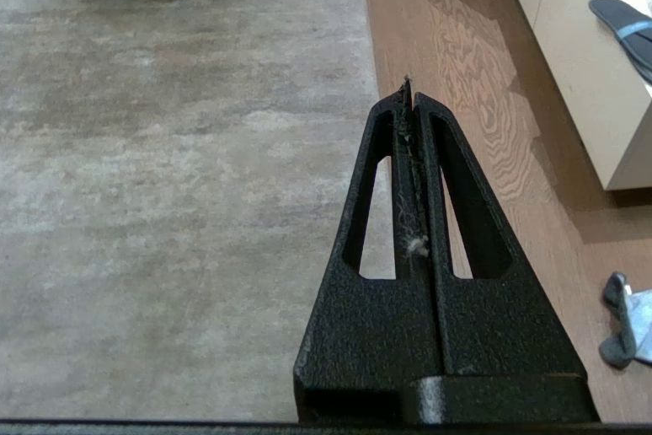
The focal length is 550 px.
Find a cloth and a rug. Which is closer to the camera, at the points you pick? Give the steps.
Cloth: pixel (644, 309), depth ~ 107.4 cm
Rug: pixel (82, 214), depth ~ 132.5 cm
Compare the depths: 107.4 < 132.5
Answer: cloth
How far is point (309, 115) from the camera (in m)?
1.52
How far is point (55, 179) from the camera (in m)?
1.40
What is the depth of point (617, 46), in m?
1.09
